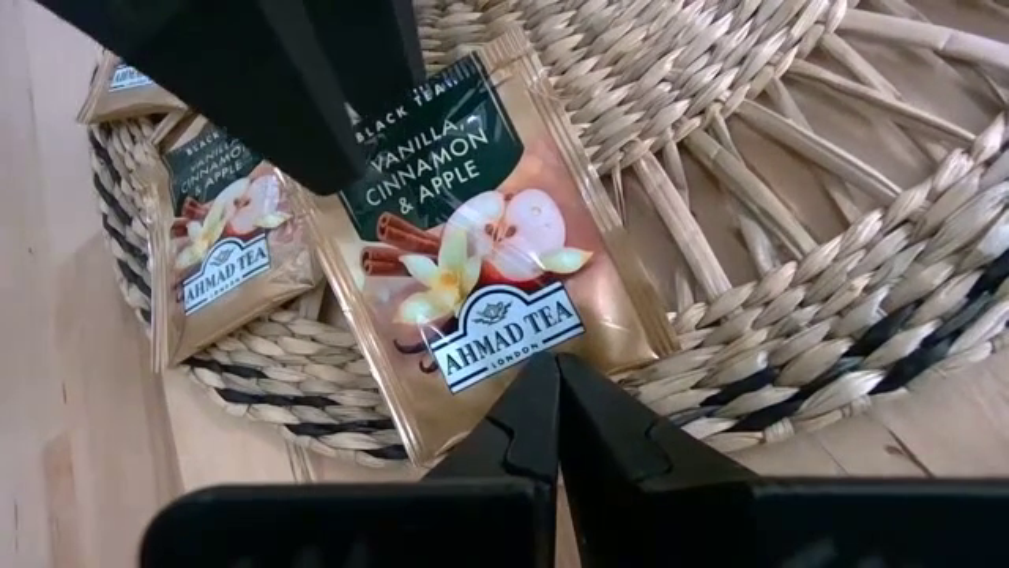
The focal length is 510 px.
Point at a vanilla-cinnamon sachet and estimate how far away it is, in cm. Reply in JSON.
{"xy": [481, 265], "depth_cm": 11.0}
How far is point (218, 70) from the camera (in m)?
0.078
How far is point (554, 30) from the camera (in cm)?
13.2
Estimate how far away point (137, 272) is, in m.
0.156
